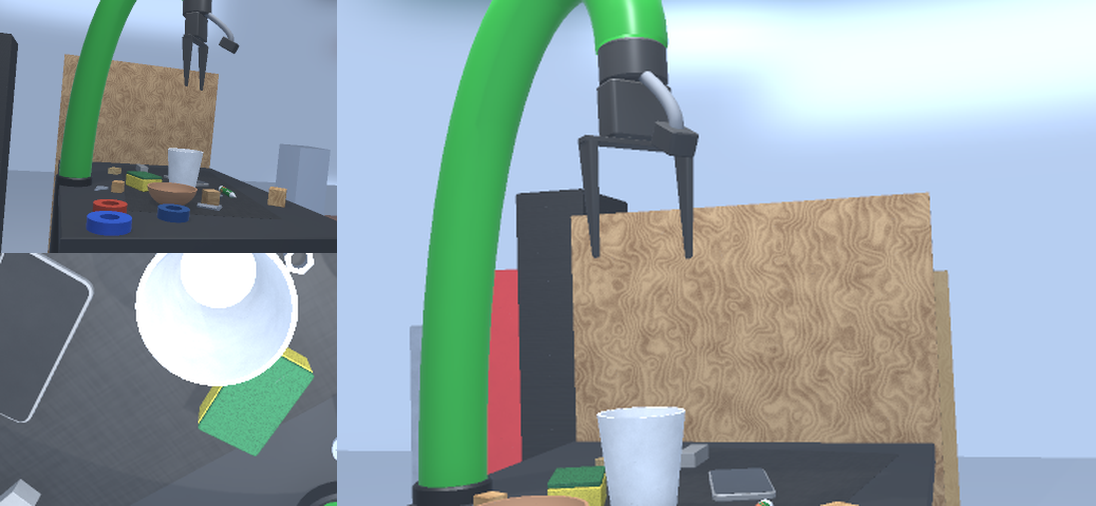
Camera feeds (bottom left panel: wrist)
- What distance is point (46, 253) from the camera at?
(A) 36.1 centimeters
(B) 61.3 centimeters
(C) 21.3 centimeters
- A
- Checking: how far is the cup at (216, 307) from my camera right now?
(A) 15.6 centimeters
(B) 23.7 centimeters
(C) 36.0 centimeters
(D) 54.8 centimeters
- C
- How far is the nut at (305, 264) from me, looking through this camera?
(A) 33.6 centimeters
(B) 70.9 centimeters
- A
